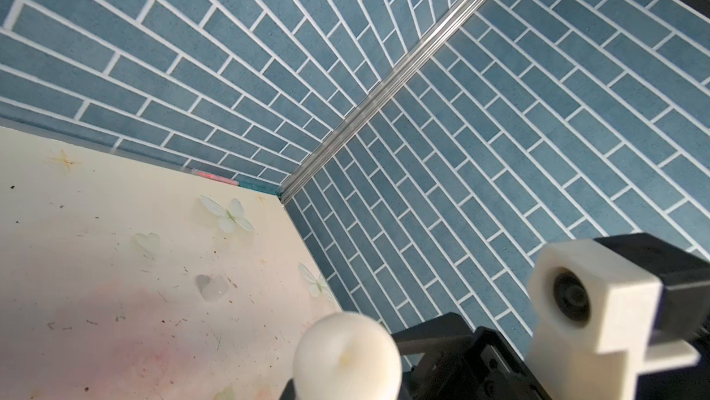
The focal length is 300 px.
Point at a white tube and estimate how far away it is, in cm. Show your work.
Pixel: (345, 358)
Edge pixels: (295, 387), (400, 383)
Span in the image = √((400 − 295)² + (387 − 383)²) = 105 px
True span ≈ 2.2 cm
Distance = focal length × true span / span in the image = 300 × 2.2 / 105 = 6.3 cm
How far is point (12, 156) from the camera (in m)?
0.339
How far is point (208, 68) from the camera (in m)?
0.472
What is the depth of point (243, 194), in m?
0.667
